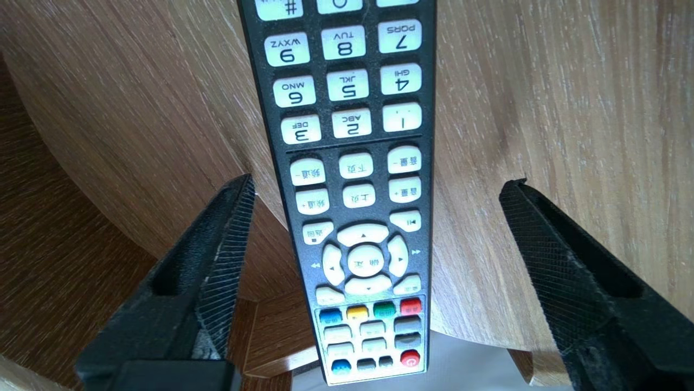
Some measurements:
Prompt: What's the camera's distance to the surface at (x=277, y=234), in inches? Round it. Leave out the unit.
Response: 10

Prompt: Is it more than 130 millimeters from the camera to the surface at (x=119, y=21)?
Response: Yep.

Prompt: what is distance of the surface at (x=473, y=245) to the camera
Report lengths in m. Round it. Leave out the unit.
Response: 0.15

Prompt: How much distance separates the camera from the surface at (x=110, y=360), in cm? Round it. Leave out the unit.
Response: 6

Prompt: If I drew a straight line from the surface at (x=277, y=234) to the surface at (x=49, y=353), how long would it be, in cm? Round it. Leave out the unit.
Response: 14

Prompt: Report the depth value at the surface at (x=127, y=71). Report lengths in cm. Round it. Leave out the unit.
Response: 21

